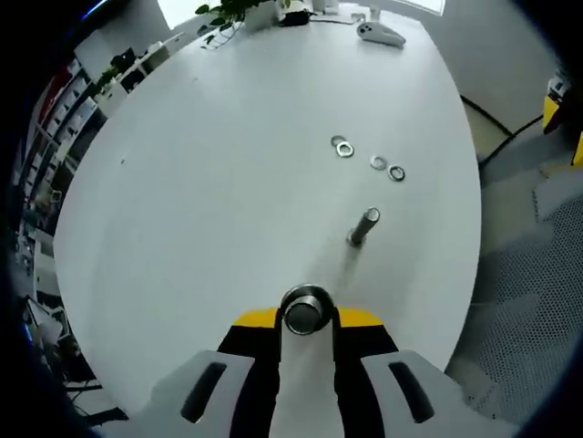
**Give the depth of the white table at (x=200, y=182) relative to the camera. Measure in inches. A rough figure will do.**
About 8 inches

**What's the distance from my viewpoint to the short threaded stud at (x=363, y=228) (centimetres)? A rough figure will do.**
About 12 centimetres

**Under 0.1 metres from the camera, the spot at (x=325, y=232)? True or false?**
False

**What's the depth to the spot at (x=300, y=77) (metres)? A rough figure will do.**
About 0.26 metres

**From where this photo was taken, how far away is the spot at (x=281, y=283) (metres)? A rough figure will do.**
About 0.16 metres

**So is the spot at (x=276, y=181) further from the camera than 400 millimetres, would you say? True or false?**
False

